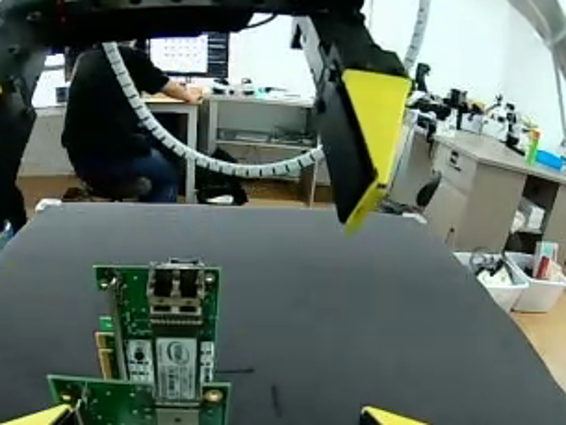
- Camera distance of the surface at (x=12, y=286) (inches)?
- It's about 14.6 inches away.
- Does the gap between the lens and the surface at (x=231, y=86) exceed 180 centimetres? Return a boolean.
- True
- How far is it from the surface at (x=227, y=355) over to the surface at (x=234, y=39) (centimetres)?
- About 273.8 centimetres, straight-line.
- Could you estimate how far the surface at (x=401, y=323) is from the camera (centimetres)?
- About 41.8 centimetres.
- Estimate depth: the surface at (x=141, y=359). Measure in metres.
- It's 0.198 metres away.
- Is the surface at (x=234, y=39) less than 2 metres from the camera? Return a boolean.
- False
